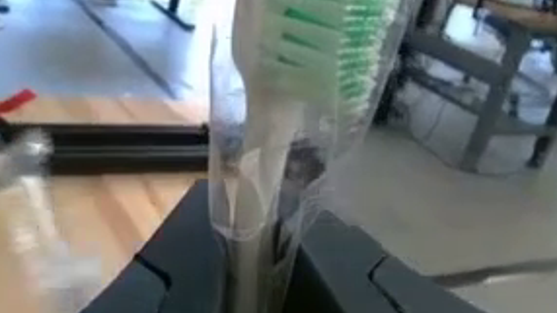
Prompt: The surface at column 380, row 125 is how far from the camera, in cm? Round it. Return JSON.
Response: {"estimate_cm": 352}

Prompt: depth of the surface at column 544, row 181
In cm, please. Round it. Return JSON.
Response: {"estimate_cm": 340}

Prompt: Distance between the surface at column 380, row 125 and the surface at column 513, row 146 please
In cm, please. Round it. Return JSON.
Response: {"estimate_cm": 81}

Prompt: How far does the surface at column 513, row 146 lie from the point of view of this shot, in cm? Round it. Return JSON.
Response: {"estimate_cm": 376}

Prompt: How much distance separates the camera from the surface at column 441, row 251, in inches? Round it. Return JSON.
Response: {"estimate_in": 95}

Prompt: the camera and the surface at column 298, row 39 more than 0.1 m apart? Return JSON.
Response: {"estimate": false}

